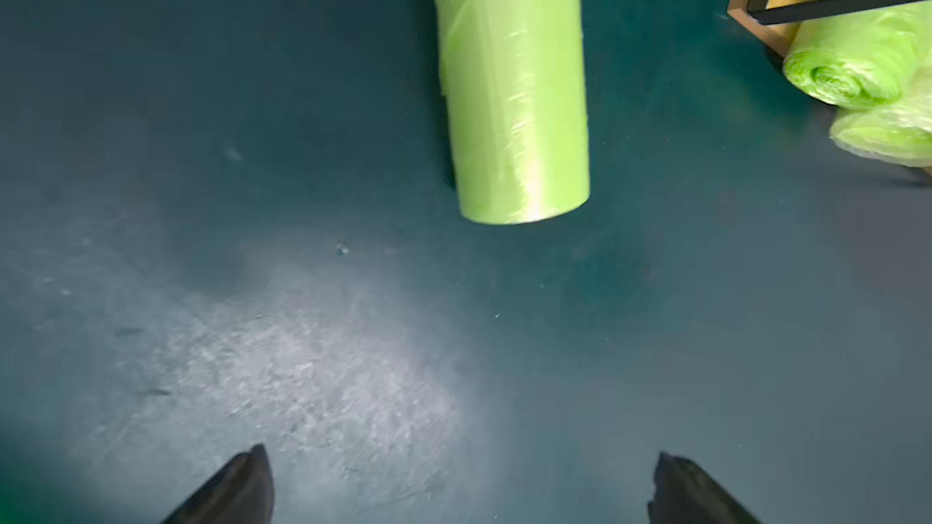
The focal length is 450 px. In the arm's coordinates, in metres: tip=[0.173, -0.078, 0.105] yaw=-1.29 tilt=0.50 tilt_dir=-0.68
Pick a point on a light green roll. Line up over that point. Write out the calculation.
Light green roll: at (924, 129)
Spot straight below the gripper: (364, 314)
Offset right in the picture ≈ 0.271 m
Offset up in the picture ≈ 0.069 m
Picture right, in the arm's axes = (cos(yaw), sin(yaw)) = (cos(-1.29), sin(-1.29)) = (0.277, -0.961)
Picture up, in the arm's axes = (-sin(yaw), cos(yaw)) = (0.961, 0.277)
Move = offset right × picture right + offset up × picture up = 0.271 × (0.277, -0.961) + 0.069 × (0.961, 0.277) = (0.141, -0.241) m
Goal = tip + move = (0.173, -0.078) + (0.141, -0.241) = (0.314, -0.319) m
Distance to move = √(0.141² + (-0.241)²) = 0.279 m
Lined up before moving (within 0.02 m)? 0.279 ≥ 0.02, so no
